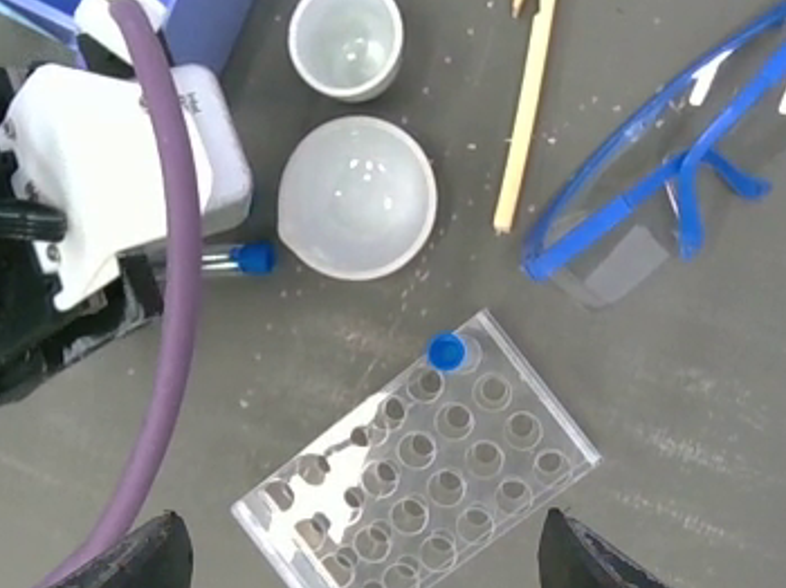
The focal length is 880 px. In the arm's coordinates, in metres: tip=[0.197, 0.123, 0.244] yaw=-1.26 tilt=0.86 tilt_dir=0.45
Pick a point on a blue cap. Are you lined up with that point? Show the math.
Blue cap: at (448, 344)
Spot straight below the gripper: (454, 452)
Offset right in the picture: about 0.002 m
Offset up in the picture: about 0.041 m
Picture right, in the arm's axes = (cos(yaw), sin(yaw)) = (cos(-1.26), sin(-1.26)) = (0.306, -0.952)
Picture up, in the arm's axes = (-sin(yaw), cos(yaw)) = (0.952, 0.306)
Move = offset right * picture right + offset up * picture up = 0.002 * (0.306, -0.952) + 0.041 * (0.952, 0.306) = (0.040, 0.011) m
Goal = tip + move = (0.197, 0.123) + (0.040, 0.011) = (0.237, 0.134) m
Length of the move = sqrt(0.040^2 + 0.011^2) = 0.041 m
Lined up (within 0.02 m)? 0.041 >= 0.02, so no
